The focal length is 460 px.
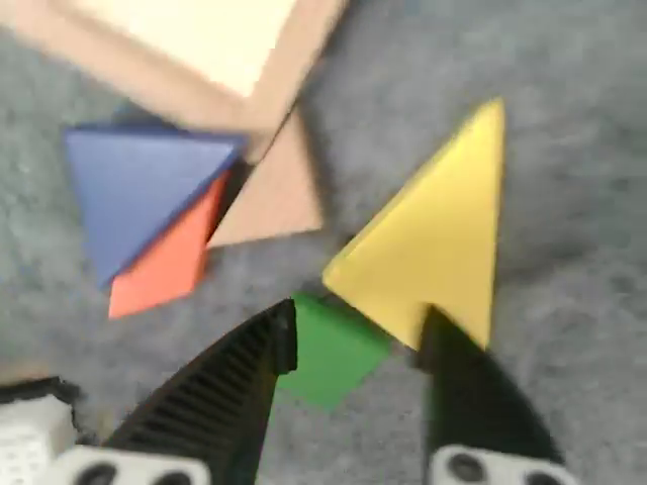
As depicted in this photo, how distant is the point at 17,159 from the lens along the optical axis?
13.4 centimetres

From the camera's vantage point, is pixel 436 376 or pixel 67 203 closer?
pixel 436 376

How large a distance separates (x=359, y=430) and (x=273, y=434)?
1.36 inches

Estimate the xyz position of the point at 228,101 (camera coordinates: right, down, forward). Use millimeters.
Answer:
(-23, -34, 116)

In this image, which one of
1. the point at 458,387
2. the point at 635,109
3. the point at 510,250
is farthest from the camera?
the point at 510,250

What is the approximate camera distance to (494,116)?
0.366 ft

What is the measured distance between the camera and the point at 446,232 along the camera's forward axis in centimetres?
12.6

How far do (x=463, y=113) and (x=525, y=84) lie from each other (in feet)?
0.052

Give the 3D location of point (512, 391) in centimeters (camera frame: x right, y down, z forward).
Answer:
(3.8, 3.1, 9.1)

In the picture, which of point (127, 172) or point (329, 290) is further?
point (329, 290)

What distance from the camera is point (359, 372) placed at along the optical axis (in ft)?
0.498

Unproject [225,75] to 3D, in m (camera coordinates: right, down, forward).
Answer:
(-0.023, -0.041, 0.116)

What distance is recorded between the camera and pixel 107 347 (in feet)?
0.550

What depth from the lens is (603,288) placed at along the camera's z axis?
141mm

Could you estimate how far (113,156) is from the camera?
0.382ft

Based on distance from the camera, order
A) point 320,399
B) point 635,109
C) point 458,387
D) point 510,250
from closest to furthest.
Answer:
point 458,387
point 635,109
point 510,250
point 320,399

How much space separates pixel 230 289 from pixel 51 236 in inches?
2.31

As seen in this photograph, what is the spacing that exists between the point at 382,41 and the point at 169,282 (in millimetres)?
91

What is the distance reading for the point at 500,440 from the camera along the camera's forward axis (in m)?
0.079

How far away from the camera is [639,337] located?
14.8 cm

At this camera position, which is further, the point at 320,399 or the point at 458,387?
the point at 320,399

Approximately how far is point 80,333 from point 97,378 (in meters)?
0.021

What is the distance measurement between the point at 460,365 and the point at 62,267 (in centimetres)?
12.7
